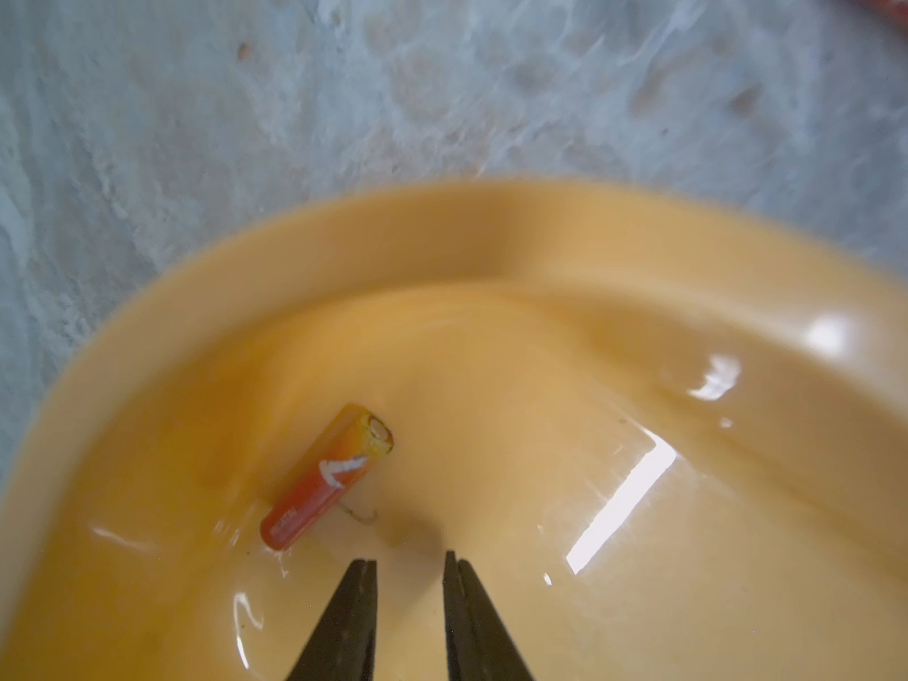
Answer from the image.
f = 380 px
* **the orange battery located at <353, 443> offset above or below gripper aim (wrist camera):** Up: 2.4 centimeters
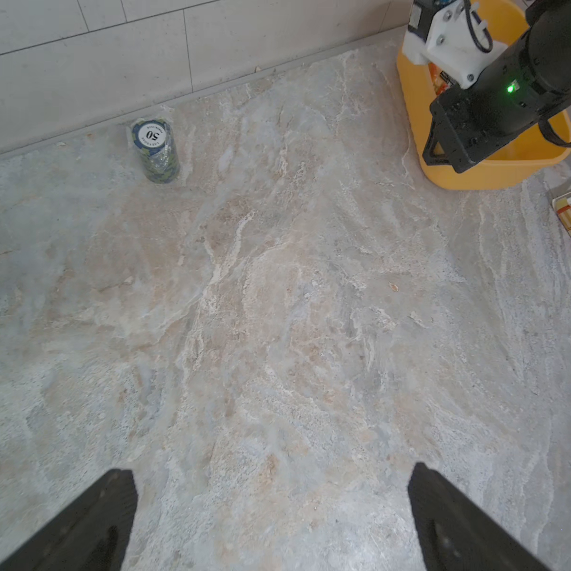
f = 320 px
* **the shallow yellow plastic storage box located at <495, 173> offset above or below gripper aim (wrist camera):** Up: 4.2 centimeters
